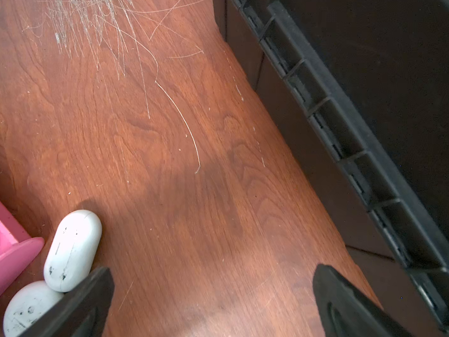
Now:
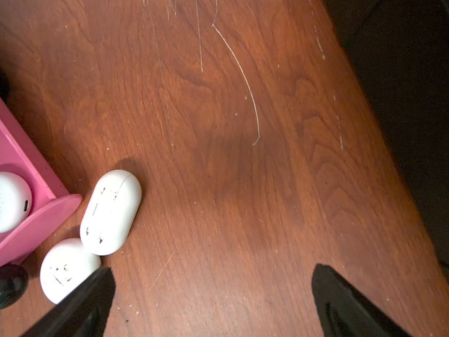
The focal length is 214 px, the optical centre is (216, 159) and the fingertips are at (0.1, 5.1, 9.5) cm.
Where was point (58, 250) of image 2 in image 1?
[22, 294]
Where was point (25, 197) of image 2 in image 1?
out of view
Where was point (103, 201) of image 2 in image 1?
[65, 240]
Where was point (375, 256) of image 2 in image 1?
[300, 249]
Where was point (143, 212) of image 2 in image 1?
[104, 245]
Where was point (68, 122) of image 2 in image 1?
[31, 173]
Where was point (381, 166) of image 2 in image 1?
[295, 177]
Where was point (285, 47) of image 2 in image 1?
[213, 94]
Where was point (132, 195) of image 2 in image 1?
[93, 231]
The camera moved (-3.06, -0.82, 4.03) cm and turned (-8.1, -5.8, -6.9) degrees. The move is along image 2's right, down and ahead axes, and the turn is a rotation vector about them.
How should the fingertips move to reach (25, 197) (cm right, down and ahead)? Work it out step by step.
Same point in image 1: out of view, so can't triangulate
Depth by eye ≈ 18.3 cm
Right of the camera ≈ -16.4 cm
Down from the camera ≈ 3.1 cm
Offset = (right, down, depth) - fingertips = (-16.4, 3.1, 18.3) - (0.1, 5.1, 9.5) = (-16.5, -2.0, 8.8) cm
Between the fingers? no
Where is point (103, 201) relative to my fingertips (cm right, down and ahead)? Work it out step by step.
Same point in image 1: (65, 240)
Lens distortion: small, but non-square pixels can throw off triangulation
Depth by eye ≈ 17.1 cm
Right of the camera ≈ -9.0 cm
Down from the camera ≈ 3.2 cm
Offset = (right, down, depth) - fingertips = (-9.0, 3.2, 17.1) - (0.1, 5.1, 9.5) = (-9.1, -1.9, 7.6) cm
Between the fingers? no
